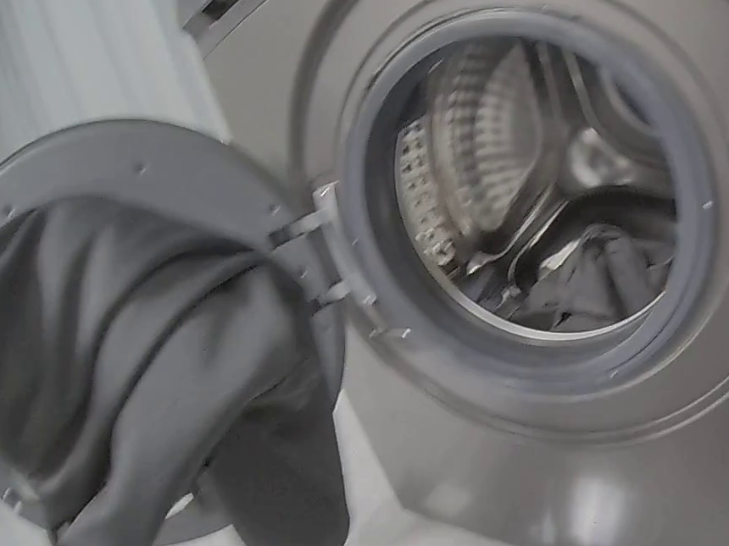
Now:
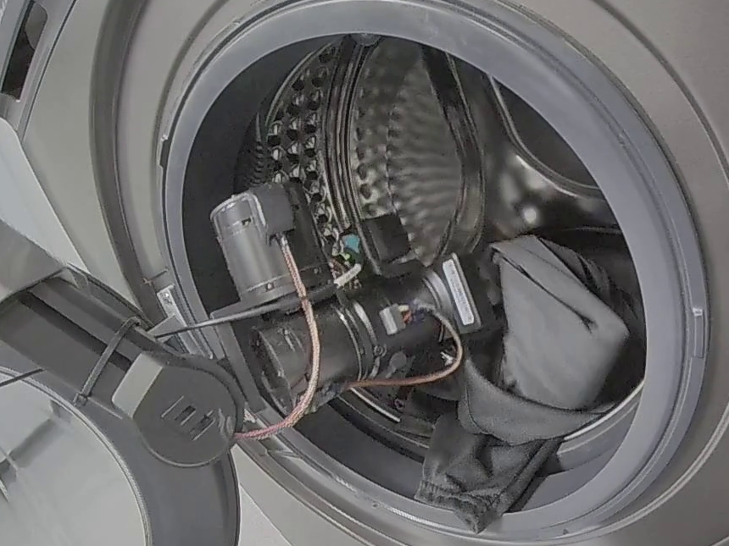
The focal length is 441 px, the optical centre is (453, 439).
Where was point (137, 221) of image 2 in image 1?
[316, 131]
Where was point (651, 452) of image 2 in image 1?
[680, 303]
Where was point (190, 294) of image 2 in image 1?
[354, 189]
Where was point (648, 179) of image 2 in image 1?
[685, 134]
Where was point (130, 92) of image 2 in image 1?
[345, 36]
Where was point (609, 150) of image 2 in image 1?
[667, 118]
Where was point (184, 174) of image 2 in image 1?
[383, 100]
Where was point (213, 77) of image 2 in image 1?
[430, 41]
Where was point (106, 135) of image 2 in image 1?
[312, 63]
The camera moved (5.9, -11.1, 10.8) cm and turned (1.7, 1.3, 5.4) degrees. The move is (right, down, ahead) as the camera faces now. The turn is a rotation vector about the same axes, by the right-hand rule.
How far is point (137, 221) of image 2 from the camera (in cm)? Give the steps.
In image 1: (316, 131)
Lens distortion: too large to triangulate
Depth ≈ 24.8 cm
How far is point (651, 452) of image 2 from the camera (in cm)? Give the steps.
In image 1: (680, 303)
Lens distortion: too large to triangulate
Depth ≈ 19.1 cm
